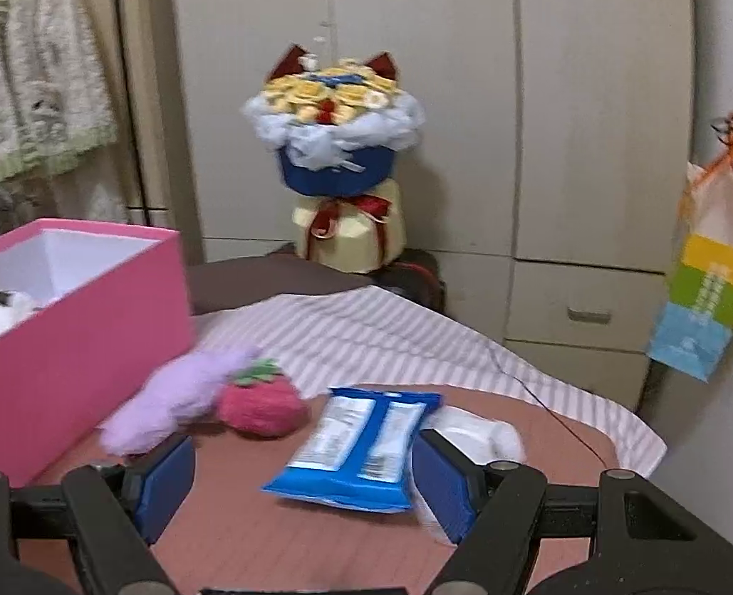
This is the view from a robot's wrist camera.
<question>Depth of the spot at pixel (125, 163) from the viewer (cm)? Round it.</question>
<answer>132cm</answer>
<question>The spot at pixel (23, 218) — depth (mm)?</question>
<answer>1450mm</answer>
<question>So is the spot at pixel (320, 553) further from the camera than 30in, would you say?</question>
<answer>No</answer>
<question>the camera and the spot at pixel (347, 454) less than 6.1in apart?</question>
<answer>No</answer>
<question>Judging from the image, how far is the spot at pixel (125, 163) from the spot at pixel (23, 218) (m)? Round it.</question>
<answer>0.48m</answer>
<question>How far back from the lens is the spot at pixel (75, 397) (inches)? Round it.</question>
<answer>13in</answer>
